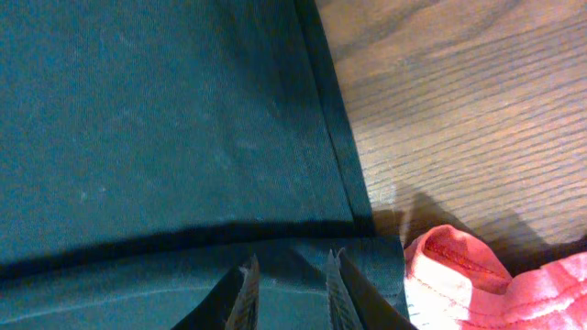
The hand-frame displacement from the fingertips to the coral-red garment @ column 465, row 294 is 0.08 m to the right, 0.04 m down and 0.03 m forward.
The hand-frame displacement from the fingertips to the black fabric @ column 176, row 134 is 0.06 m to the left, 0.02 m up and 0.07 m forward.
